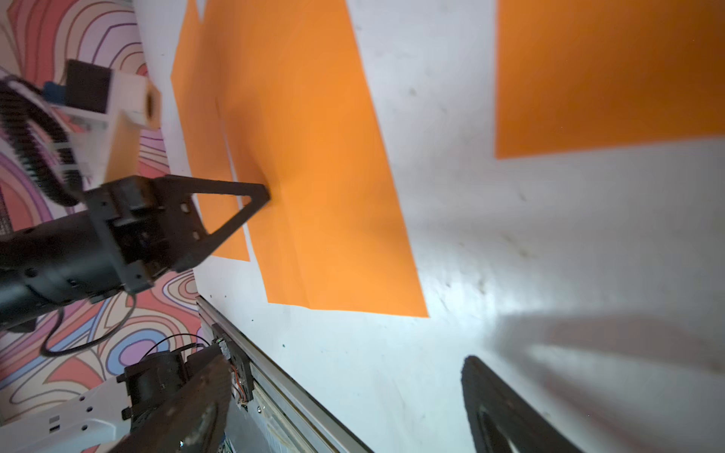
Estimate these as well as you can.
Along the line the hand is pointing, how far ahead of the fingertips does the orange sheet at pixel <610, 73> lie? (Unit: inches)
0.7 inches.
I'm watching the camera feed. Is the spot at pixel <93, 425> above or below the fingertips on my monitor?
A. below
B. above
A
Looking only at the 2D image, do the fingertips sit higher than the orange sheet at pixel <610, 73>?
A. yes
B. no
B
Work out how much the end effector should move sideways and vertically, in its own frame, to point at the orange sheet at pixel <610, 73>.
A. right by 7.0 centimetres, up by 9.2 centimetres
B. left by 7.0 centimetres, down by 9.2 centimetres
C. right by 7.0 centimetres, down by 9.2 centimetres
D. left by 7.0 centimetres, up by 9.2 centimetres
A
